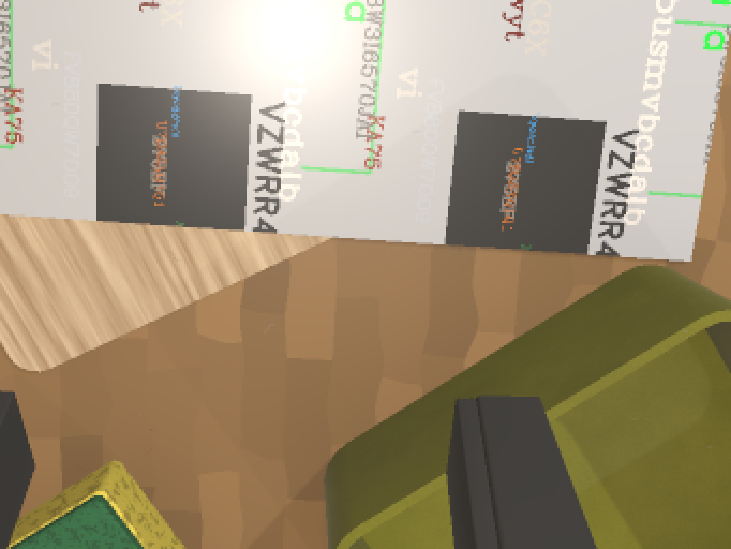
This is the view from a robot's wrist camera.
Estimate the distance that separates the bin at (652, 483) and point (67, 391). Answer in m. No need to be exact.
Best guess: 0.21m.

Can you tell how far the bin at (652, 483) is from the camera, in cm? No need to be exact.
It's 34cm away.

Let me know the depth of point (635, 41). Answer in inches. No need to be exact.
Roughly 12in.

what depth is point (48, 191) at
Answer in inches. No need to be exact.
The depth is 12in.

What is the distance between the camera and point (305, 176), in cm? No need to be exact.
Depth: 31cm.

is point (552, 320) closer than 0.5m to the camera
Yes.

